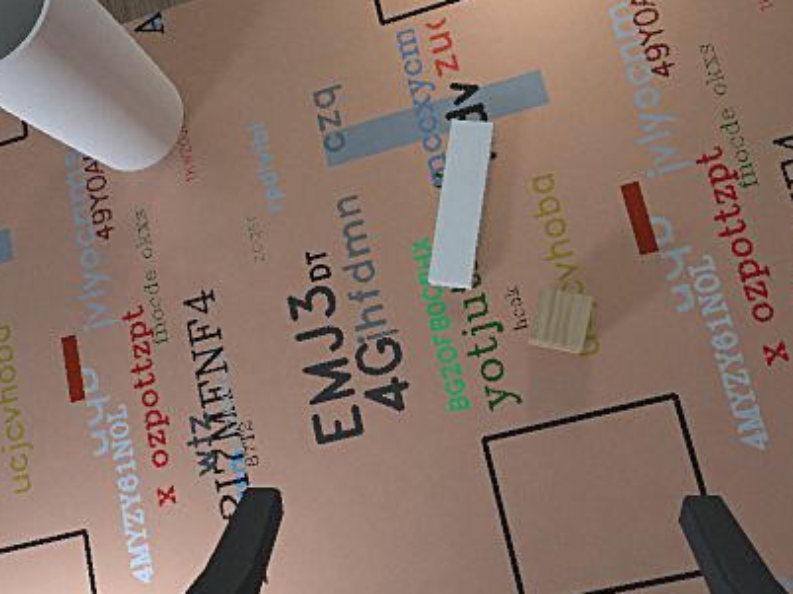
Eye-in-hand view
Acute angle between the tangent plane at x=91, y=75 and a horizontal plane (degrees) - 89 degrees
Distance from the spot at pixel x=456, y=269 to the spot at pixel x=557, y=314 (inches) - 2.5 in
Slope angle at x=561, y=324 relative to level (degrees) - 0 degrees
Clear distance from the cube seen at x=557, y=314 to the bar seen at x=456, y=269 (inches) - 1.5 in
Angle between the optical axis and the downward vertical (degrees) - 15 degrees
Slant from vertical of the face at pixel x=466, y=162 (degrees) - 90 degrees
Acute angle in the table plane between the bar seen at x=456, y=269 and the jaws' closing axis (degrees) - 82 degrees
